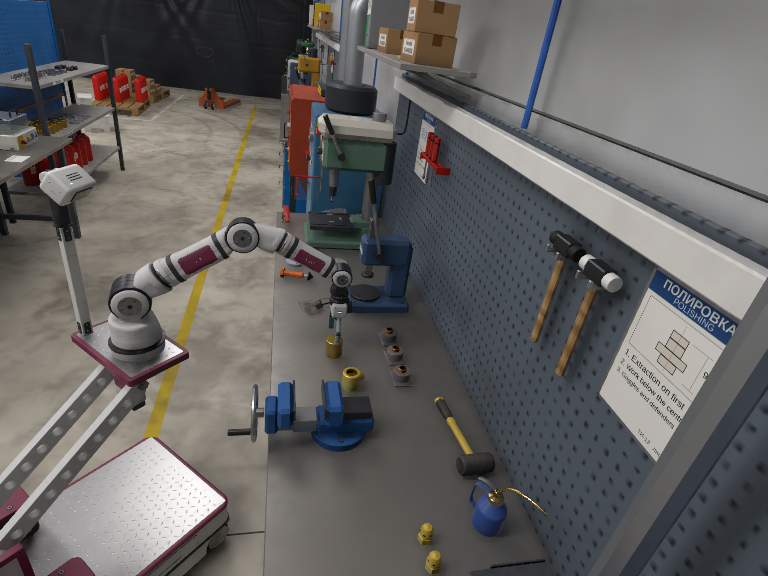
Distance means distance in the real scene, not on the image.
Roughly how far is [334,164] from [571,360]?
169.7cm

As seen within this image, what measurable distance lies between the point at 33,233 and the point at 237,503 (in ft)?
11.30

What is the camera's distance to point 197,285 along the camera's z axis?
12.098ft

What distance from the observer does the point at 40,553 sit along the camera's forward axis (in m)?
1.59

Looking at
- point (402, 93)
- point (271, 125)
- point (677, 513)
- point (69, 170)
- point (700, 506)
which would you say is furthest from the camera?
point (271, 125)

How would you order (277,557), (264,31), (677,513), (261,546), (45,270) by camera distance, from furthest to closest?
1. (264,31)
2. (45,270)
3. (261,546)
4. (277,557)
5. (677,513)

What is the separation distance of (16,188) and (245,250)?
3998 mm

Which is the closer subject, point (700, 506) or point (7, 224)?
point (700, 506)

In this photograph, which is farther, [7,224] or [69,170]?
[7,224]

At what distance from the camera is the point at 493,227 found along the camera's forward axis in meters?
1.50

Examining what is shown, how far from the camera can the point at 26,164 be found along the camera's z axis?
311.1 centimetres

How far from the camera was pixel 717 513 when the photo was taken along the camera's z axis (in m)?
0.72

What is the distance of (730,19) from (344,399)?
4.018 feet

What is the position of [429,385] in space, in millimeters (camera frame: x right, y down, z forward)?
(164, 352, 1676)

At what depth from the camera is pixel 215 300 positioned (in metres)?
3.54

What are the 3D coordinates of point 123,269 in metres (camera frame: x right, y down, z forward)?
(-2.105, -0.149, 3.753)

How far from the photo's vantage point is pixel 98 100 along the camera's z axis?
28.045 feet

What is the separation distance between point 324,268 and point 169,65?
12.27m

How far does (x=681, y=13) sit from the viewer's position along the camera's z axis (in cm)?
86.6

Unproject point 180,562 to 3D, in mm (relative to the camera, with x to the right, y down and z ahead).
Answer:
(-756, 1019, 1725)

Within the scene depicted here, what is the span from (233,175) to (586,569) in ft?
20.14

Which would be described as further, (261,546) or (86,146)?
(86,146)

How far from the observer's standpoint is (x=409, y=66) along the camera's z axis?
1603 mm
